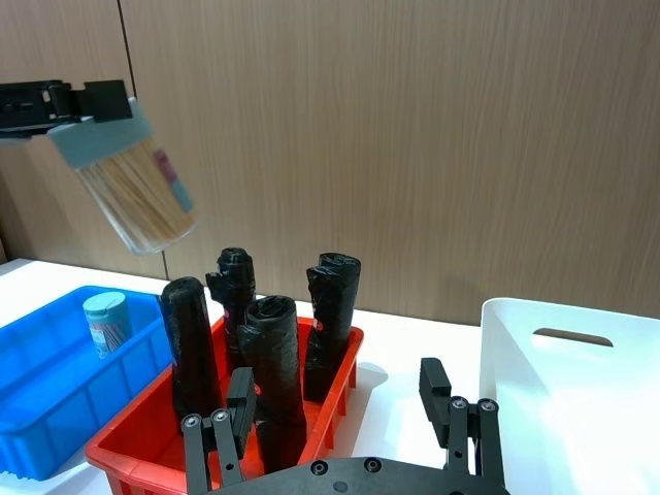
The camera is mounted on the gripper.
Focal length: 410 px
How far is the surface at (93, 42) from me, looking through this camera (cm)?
63.3 cm
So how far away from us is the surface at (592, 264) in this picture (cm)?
52.4 cm
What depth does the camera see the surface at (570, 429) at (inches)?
16.4 in
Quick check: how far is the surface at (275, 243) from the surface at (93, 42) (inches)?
16.8 in
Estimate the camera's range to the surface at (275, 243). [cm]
66.3 cm
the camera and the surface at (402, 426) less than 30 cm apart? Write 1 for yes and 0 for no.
0
